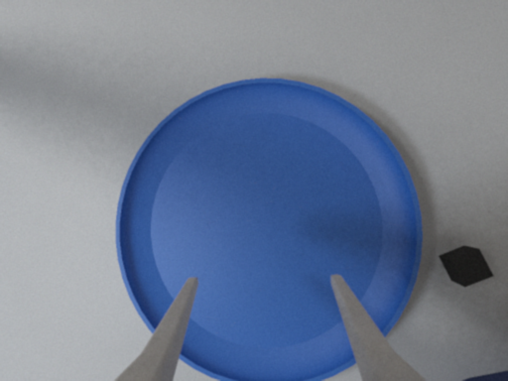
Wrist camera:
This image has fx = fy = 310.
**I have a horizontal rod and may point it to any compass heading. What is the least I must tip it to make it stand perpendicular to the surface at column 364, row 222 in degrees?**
90

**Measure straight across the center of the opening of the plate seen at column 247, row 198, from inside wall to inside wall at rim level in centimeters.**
18.6

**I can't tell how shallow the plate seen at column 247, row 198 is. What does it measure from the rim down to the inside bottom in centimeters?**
1.3

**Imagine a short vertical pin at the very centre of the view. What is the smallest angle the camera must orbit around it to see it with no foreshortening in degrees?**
80

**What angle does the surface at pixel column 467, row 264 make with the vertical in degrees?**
90

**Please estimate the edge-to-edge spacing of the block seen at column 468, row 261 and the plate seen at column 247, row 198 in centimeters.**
1.6

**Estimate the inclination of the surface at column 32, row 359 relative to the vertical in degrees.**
90

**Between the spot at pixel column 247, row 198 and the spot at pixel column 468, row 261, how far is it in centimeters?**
13.4

